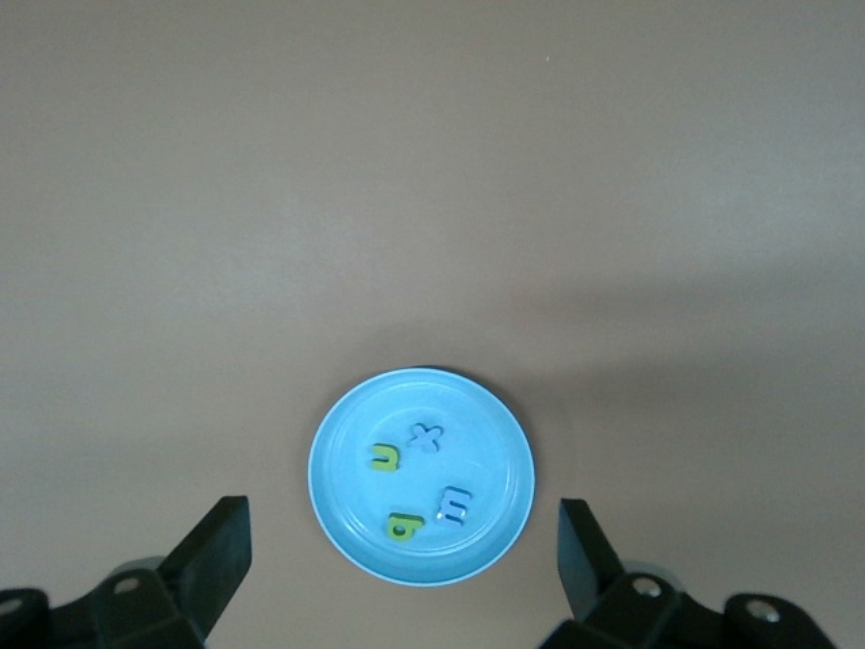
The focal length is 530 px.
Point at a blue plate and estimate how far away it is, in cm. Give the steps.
Location: (422, 469)
Edge pixels: (308, 477), (533, 477)
Span in the image = 533 - 308 = 225 px
Physical span ≈ 19.8 cm
Distance = focal length · physical span / span in the image = 530 · 19.8 / 225 = 46.6 cm
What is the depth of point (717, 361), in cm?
46.0
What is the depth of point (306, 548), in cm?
49.9
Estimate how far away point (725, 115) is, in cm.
43.9
